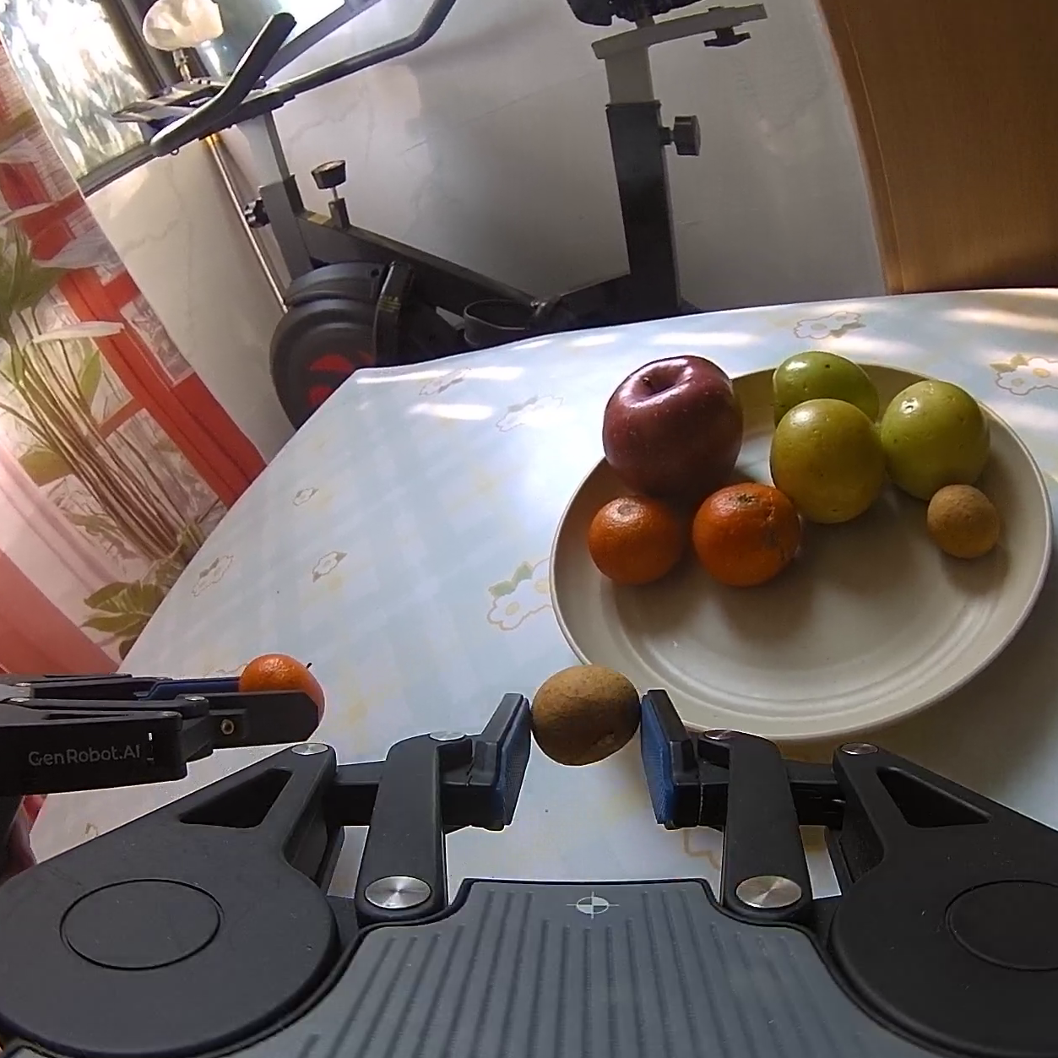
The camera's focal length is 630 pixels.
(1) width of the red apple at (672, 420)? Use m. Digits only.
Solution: 0.058
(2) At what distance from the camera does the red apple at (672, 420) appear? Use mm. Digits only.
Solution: 244
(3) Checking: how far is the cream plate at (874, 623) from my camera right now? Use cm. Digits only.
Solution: 20.5
